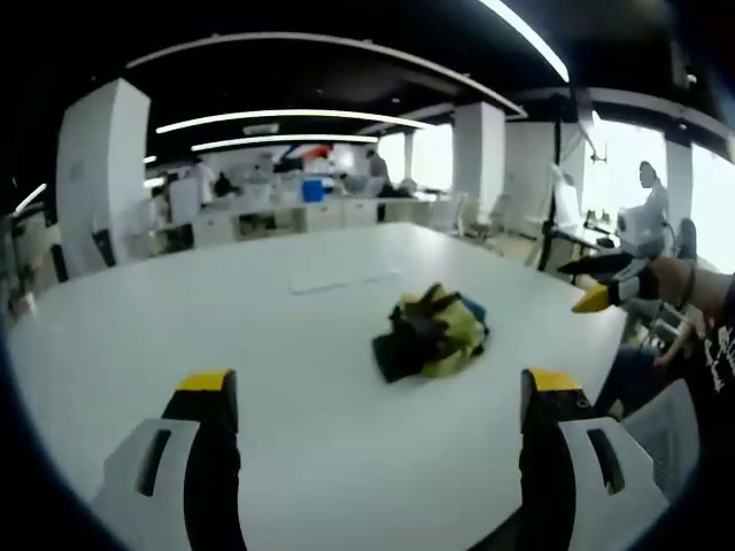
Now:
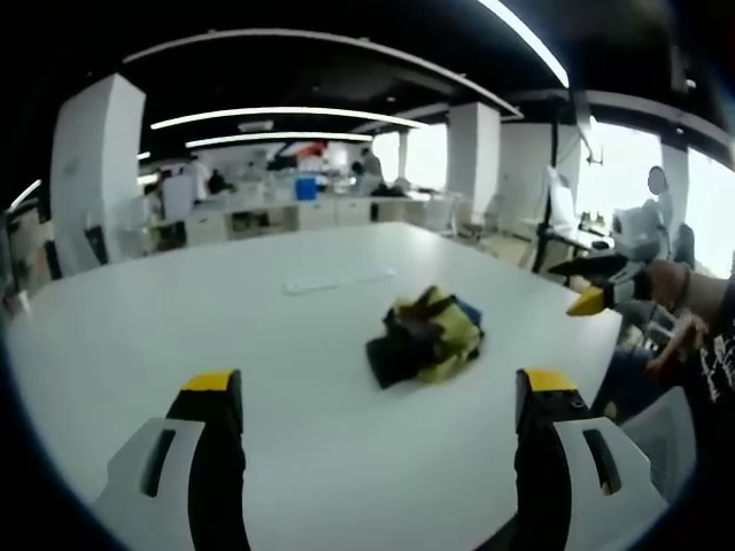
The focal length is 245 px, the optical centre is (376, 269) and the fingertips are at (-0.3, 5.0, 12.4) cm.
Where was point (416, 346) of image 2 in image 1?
[421, 342]
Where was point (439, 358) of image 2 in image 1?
[443, 353]
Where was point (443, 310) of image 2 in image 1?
[448, 307]
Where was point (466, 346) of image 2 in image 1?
[471, 342]
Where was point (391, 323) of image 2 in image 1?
[396, 320]
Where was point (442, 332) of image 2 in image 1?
[446, 328]
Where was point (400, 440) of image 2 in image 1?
[403, 434]
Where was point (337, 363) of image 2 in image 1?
[342, 359]
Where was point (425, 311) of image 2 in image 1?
[430, 308]
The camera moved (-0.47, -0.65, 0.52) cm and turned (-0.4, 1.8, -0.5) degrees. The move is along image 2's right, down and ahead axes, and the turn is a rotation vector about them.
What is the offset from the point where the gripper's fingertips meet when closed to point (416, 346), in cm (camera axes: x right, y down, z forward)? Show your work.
In image 1: (421, 342)
Lens distortion: small
Without the rotation = (421, 342) rotated by (0.4, -1.8, 0.5) degrees = (412, 340)
Parallax in y = 340 - 346 = -6 px, too small to triangulate
Depth by eye ≈ 31.7 cm
Right of the camera ≈ 5.5 cm
Down from the camera ≈ 10.3 cm
Offset = (right, down, depth) - fingertips = (5.5, 10.3, 31.7) - (-0.3, 5.0, 12.4) = (5.8, 5.3, 19.3) cm
Is that point where the fingertips would close? no
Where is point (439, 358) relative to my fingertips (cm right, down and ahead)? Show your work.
In image 1: (443, 353)
Lens distortion: small
Without the rotation = (443, 353) rotated by (0.4, -1.8, 0.5) degrees = (434, 351)
Parallax in y = 351 - 358 = -7 px, too small to triangulate
Depth by eye ≈ 32.5 cm
Right of the camera ≈ 8.9 cm
Down from the camera ≈ 12.7 cm
Offset = (right, down, depth) - fingertips = (8.9, 12.7, 32.5) - (-0.3, 5.0, 12.4) = (9.2, 7.7, 20.1) cm
Is that point where the fingertips would close? no
